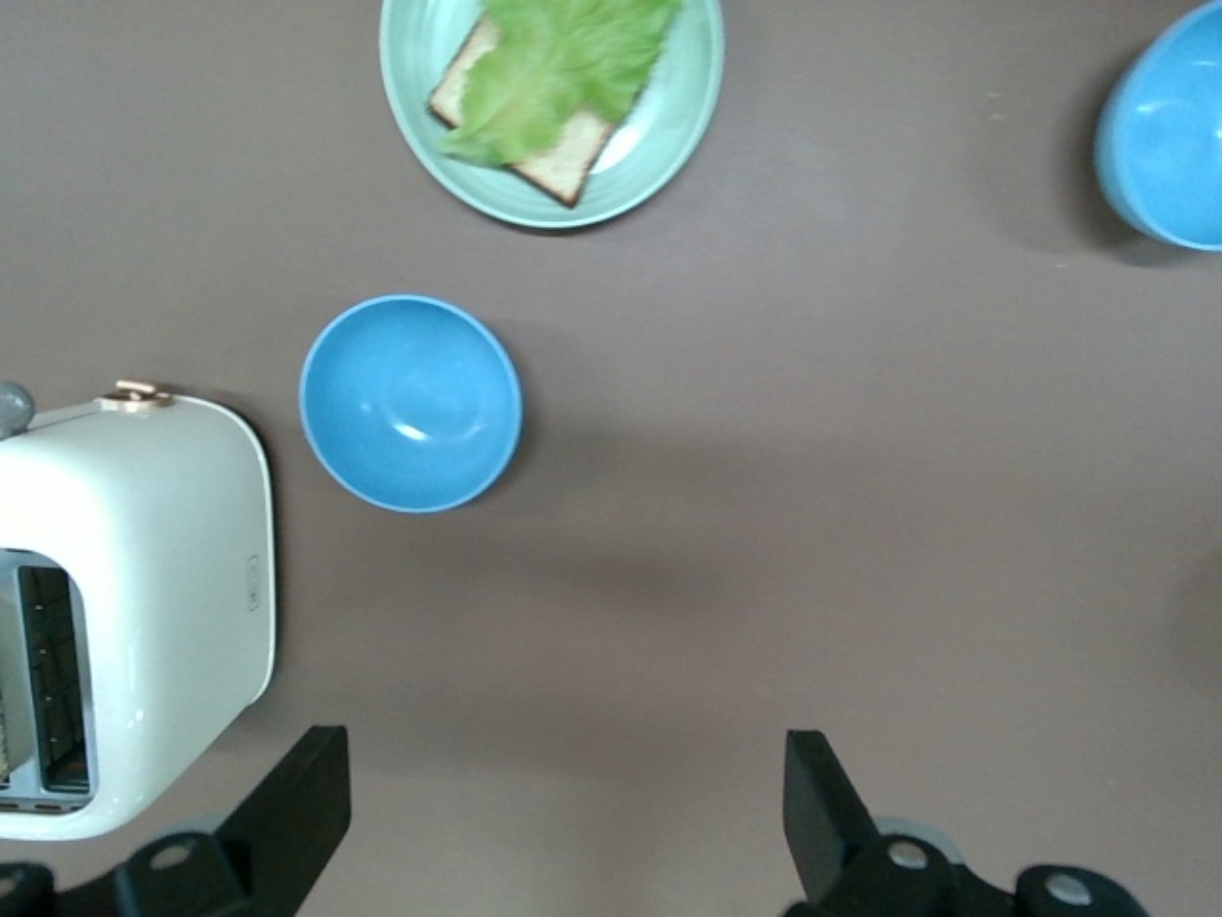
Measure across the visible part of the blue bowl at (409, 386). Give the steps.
True size ~ 13.3 cm
Opposite edges: (411, 295), (411, 511)
Size in the image = 511 - 295 = 216 px
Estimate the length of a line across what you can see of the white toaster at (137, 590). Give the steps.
True size ~ 25.1 cm
Opposite edges: (137, 384), (137, 812)
Size in the image = 812 - 384 = 428 px
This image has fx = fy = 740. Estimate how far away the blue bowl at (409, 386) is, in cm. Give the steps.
Distance = focal length * true size / size in the image = 740 * 13.3 / 216 = 45.6 cm
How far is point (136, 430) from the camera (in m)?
0.42
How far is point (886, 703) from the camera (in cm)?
55.4
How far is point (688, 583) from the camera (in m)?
0.53
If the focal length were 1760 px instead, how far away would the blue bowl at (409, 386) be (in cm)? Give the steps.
Distance = focal length * true size / size in the image = 1760 * 13.3 / 216 = 108.4 cm
